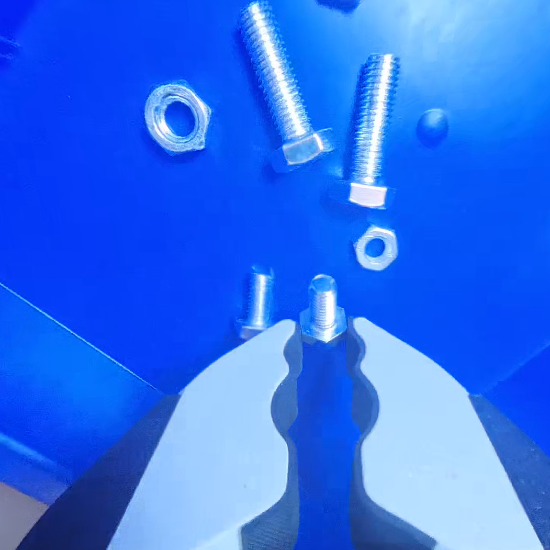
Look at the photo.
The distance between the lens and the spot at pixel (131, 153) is 0.137 meters.
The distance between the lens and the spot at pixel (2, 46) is 0.128 meters.
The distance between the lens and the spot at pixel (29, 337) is 0.143 meters.
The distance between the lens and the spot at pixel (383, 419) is 0.082 meters.
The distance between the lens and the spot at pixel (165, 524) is 0.064 meters.
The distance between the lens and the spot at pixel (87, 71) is 0.132 meters.
